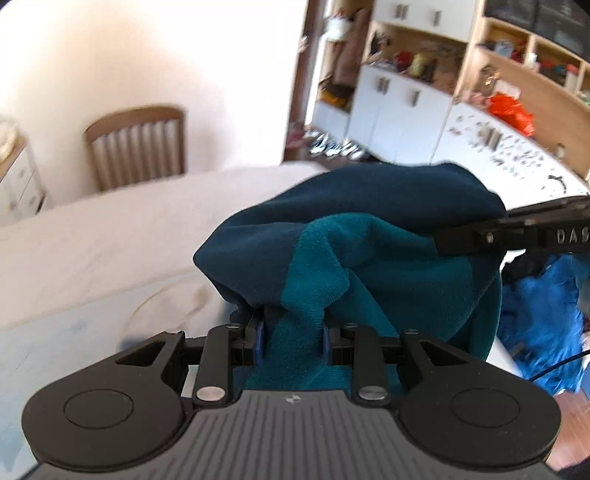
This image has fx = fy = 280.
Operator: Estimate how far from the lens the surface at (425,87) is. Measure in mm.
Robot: ~1660 millimetres
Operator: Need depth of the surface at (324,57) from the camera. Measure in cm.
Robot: ~249.3 centimetres
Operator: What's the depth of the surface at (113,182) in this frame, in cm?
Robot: ~98.2 centimetres
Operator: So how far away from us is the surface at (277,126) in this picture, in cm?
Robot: ~129.4 centimetres
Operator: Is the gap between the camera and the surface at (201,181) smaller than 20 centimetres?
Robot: no
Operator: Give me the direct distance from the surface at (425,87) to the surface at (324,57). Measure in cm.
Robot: ~135.9 centimetres
